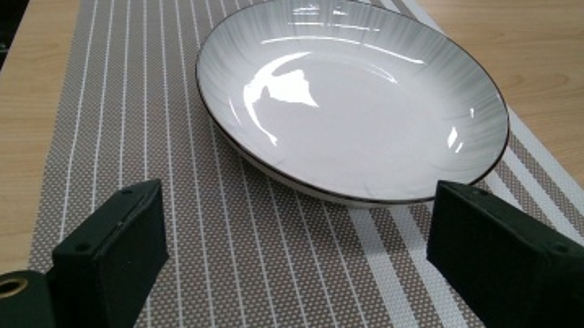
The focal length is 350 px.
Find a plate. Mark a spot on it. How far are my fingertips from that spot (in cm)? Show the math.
Where the fingertips would meet: pixel (297, 203), depth ≈ 11.4 cm
Plate: pixel (353, 98), depth ≈ 24.1 cm
Ahead = object depth - fingertip depth = 24.1 - 11.4 = 12.7 cm
Right of the fingertips ≈ 5.0 cm
Down from the fingertips ≈ -6.4 cm
Distance = sqrt(ahead^2 + right^2 + down^2) = sqrt(12.7^2 + 5.0^2 + (-6.4)^2) = 15.1 cm
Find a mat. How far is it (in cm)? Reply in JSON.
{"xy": [246, 294], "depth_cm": 15.5}
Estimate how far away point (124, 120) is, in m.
0.209
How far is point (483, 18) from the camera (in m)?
0.332
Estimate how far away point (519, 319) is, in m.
0.066
